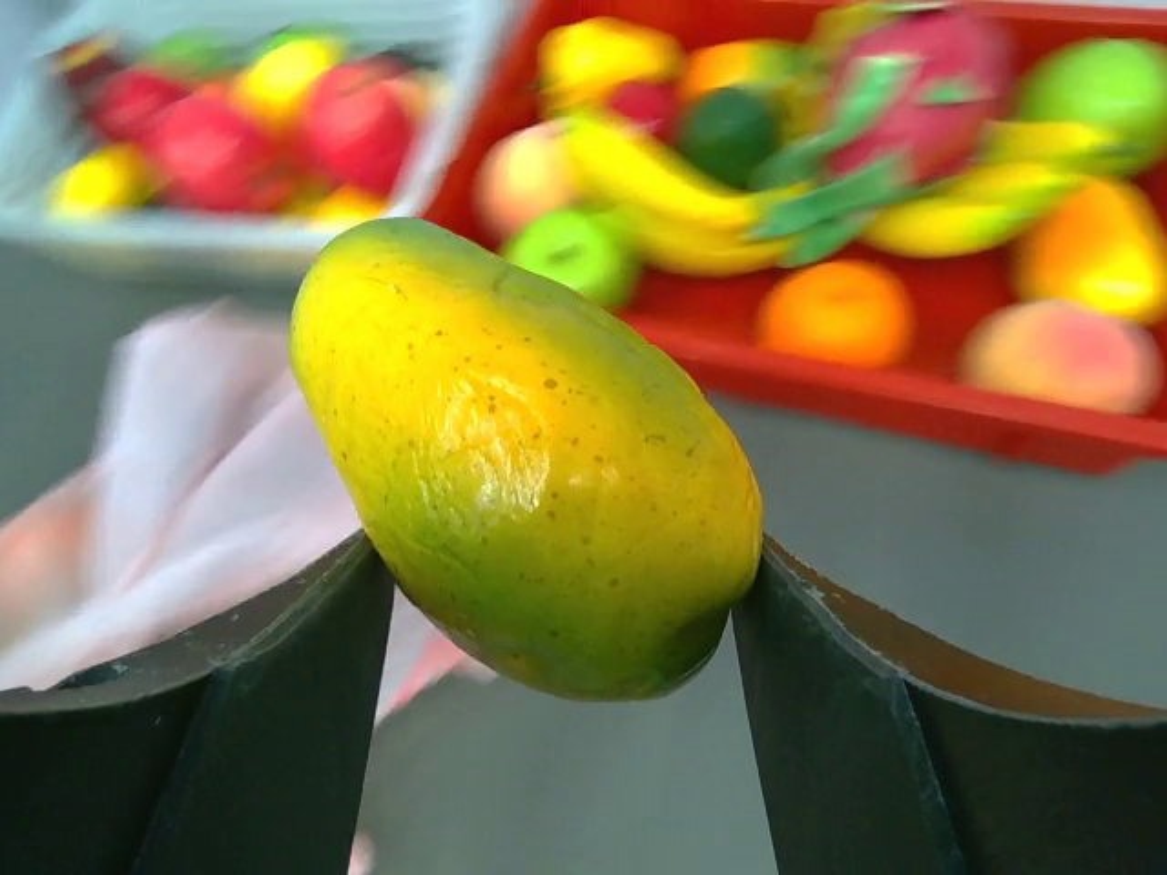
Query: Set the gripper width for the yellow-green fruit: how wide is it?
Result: around 5.8 centimetres
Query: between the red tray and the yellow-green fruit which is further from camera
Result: the red tray
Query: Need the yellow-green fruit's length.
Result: around 8.8 centimetres
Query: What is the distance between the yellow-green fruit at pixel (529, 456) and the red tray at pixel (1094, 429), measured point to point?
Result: around 32.6 centimetres
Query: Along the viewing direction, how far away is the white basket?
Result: around 41.9 centimetres
